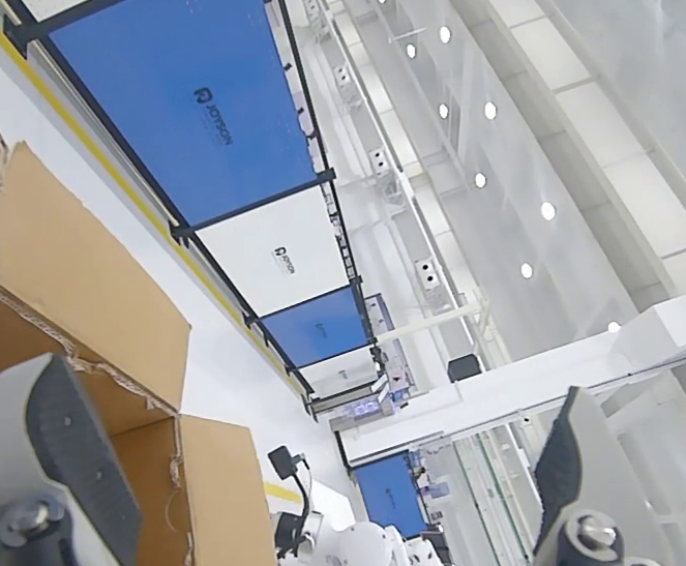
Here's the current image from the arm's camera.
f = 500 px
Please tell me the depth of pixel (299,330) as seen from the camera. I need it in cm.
Around 452.6 centimetres.
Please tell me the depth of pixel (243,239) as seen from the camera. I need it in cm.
Around 346.1 centimetres.
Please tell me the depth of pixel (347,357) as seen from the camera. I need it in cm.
Around 519.3 centimetres.
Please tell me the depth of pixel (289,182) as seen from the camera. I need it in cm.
Around 324.2 centimetres.
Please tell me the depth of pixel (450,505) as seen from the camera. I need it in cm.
Around 616.5 centimetres.
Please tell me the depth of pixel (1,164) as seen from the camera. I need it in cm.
Around 26.0 centimetres.
